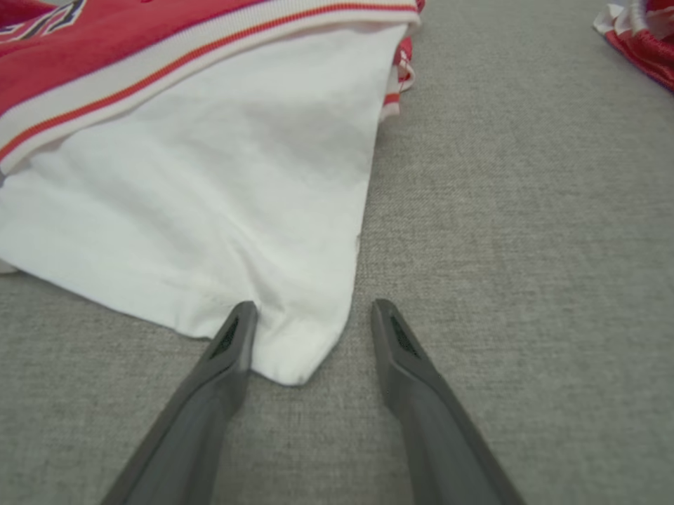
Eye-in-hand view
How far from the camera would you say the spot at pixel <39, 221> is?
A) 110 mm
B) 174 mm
A

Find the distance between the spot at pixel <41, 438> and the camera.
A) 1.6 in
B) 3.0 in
B

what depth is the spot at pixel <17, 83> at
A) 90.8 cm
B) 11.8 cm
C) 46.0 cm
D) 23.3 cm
B

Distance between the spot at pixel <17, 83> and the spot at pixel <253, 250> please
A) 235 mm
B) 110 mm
B

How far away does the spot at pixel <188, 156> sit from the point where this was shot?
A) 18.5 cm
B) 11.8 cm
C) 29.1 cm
B

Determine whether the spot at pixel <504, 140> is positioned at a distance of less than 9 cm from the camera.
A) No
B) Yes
A

